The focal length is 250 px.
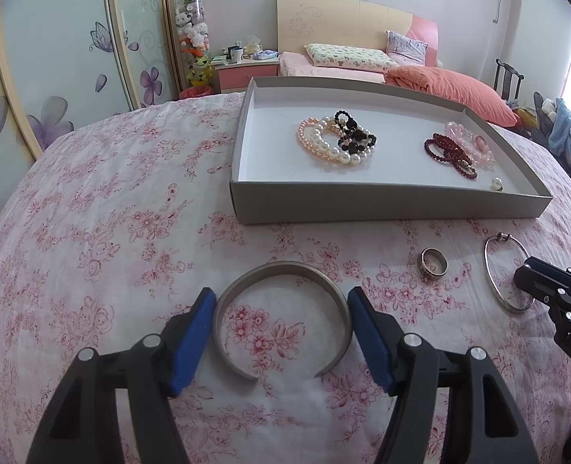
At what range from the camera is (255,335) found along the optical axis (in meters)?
0.112

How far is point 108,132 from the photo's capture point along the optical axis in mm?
260

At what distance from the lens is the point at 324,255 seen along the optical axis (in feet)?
0.465

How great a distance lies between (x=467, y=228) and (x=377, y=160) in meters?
0.098

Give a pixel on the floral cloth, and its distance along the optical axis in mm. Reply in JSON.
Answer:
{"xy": [124, 212], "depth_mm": 162}

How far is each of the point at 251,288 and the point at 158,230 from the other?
0.259 ft

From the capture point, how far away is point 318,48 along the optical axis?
1.407 meters

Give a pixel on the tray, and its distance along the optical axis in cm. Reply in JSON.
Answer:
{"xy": [388, 208], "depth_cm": 14.6}

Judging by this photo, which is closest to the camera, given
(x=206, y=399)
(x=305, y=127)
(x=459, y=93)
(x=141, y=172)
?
(x=206, y=399)

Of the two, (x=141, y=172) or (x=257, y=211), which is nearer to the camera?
(x=257, y=211)

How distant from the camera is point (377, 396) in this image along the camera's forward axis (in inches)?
3.60

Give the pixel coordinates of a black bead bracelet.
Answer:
(354, 133)

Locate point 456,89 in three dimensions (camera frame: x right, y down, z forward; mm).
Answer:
(836, -694, 818)

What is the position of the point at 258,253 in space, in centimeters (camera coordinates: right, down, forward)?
(-1.6, 1.2, 14.2)

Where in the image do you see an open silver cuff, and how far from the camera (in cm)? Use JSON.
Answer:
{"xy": [282, 319], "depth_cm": 11.8}

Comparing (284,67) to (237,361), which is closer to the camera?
(237,361)

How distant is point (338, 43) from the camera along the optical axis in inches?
60.70

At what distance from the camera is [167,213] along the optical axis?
0.161 m

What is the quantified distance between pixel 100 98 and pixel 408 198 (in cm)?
132.3

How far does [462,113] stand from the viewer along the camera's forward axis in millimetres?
273

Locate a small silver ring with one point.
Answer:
(434,263)

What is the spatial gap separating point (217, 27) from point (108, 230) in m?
2.117
